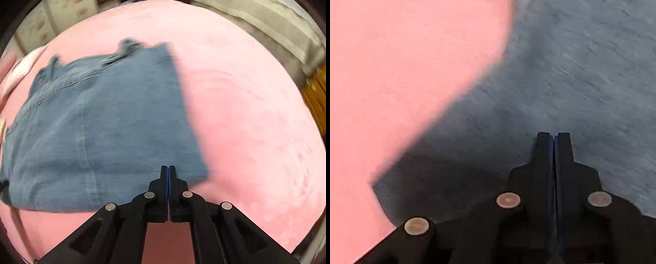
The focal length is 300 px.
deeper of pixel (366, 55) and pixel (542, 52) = pixel (366, 55)
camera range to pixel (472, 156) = 15.1 cm
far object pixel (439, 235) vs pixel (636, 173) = pixel (636, 173)
